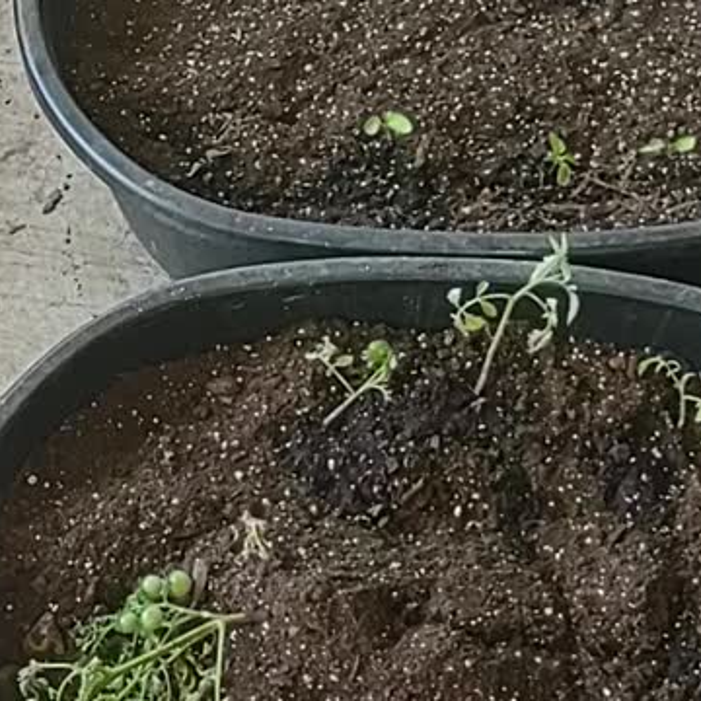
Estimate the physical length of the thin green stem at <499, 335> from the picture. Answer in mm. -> 83 millimetres
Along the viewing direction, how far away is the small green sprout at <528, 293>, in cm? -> 187.1 centimetres
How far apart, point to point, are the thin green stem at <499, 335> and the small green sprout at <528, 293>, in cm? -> 3.5 centimetres
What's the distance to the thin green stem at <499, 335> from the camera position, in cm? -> 187.4 centimetres
